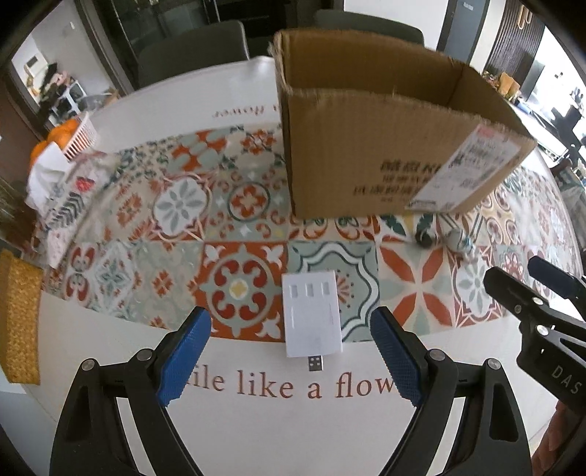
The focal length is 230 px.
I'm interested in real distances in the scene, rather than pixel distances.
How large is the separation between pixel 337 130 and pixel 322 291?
134 millimetres

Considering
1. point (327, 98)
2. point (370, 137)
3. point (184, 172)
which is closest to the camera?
point (327, 98)

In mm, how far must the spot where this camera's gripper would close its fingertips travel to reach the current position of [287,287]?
69

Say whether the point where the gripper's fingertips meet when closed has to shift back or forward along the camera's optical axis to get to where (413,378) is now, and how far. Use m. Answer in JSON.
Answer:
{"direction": "back", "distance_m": 0.068}

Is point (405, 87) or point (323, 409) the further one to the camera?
point (405, 87)

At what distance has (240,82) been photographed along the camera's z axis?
364mm

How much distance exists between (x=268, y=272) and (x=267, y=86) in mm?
359

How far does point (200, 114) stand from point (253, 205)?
241 millimetres

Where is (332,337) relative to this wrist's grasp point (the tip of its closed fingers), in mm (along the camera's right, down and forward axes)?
(36, 42, 52)

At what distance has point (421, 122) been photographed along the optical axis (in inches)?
4.17

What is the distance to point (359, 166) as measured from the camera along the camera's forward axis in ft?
0.498

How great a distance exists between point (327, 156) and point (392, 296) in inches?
5.86

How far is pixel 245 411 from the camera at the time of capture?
17.4cm

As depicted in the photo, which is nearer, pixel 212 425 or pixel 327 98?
pixel 327 98

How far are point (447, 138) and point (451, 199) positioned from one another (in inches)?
4.21

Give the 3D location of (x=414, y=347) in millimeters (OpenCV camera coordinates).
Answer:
(50, 40, 75)

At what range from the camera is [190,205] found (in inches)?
10.09

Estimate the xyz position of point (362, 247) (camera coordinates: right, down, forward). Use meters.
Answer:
(0.075, -0.001, 0.226)

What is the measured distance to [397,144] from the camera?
127mm

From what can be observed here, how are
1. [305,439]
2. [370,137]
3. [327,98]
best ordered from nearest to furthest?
[327,98], [370,137], [305,439]

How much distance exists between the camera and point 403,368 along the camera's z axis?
2.85 inches

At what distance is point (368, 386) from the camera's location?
0.177m

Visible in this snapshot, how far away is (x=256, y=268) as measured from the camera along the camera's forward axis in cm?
22.4

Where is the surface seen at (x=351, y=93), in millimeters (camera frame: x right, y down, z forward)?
(32, -81, 94)

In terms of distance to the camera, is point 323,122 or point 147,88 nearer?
point 323,122

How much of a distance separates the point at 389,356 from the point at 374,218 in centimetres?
17.8

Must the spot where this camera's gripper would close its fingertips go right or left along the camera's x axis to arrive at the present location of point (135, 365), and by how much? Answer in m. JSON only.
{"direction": "left", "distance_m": 0.057}
